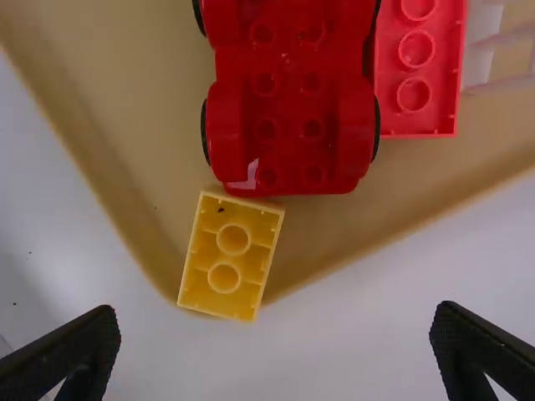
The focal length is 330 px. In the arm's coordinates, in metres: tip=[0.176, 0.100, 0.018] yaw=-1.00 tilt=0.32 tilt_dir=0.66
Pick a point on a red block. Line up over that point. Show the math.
Red block: pixel (416, 75)
Where the gripper would land: (279, 262)
Offset right in the image ≈ 0.049 m
Offset up in the image ≈ 0.077 m
Image right, in the arm's axes = (cos(yaw), sin(yaw)) = (cos(-1.00), sin(-1.00)) = (0.540, -0.841)
Image up, in the arm's axes = (-sin(yaw), cos(yaw)) = (0.841, 0.540)
Move = offset right · image right + offset up · image up = 0.049 · (0.540, -0.841) + 0.077 · (0.841, 0.540) = (0.091, 0.000) m
New position = tip + move = (0.176, 0.100) + (0.091, 0.000) = (0.267, 0.100) m
Distance to move = √(0.091² + 0.000²) = 0.091 m
Lined up to begin with (within 0.02 m)? 0.091 ≥ 0.02, so no
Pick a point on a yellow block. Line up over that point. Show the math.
Yellow block: pixel (226, 256)
Where the gripper would land: (279, 262)
Offset right in the image ≈ -0.022 m
Offset up in the image ≈ 0.009 m
Image right, in the arm's axes = (cos(yaw), sin(yaw)) = (cos(-1.00), sin(-1.00)) = (0.540, -0.841)
Image up, in the arm's axes = (-sin(yaw), cos(yaw)) = (0.841, 0.540)
Move = offset right · image right + offset up · image up = -0.022 · (0.540, -0.841) + 0.009 · (0.841, 0.540) = (-0.004, 0.023) m
New position = tip + move = (0.176, 0.100) + (-0.004, 0.023) = (0.172, 0.123) m
Distance to move = √((-0.004)² + 0.023²) = 0.023 m
Lined up to begin with (within 0.02 m)? 0.023 ≥ 0.02, so no
